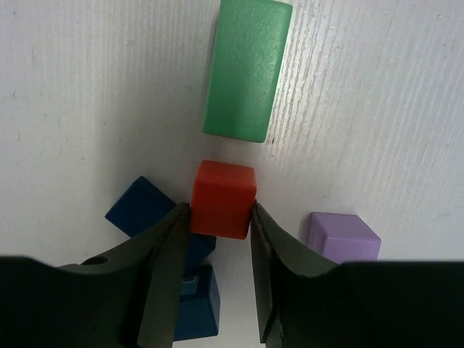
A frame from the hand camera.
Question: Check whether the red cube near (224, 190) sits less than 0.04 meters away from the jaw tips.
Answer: Yes

